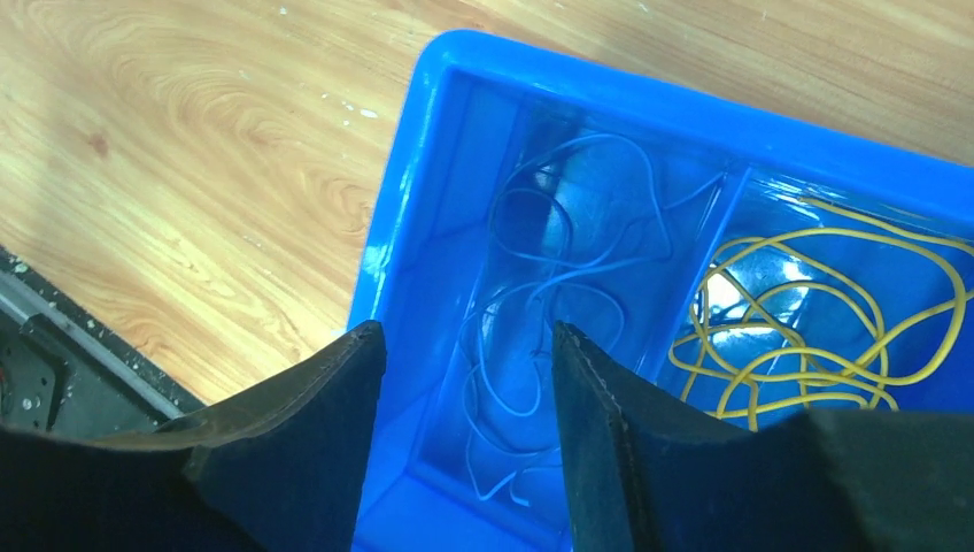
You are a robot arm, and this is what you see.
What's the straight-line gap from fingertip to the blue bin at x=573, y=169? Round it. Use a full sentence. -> The separation between the fingertips and the blue bin measures 9 centimetres.
